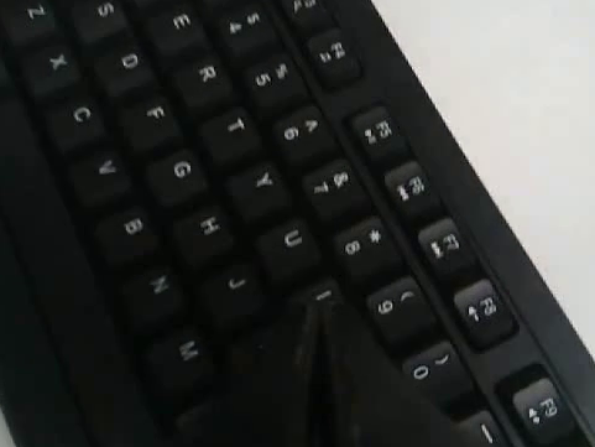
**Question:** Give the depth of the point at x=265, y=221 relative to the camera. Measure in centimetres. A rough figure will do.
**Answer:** 17 cm

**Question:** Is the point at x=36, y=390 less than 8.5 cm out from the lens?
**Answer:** nope

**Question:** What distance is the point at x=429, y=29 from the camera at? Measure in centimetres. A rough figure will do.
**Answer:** 20 cm

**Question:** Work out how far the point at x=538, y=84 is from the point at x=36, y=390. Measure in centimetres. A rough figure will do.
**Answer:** 17 cm

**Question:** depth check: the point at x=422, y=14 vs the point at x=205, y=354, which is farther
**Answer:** the point at x=422, y=14

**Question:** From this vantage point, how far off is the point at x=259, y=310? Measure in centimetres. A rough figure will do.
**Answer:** 16 cm

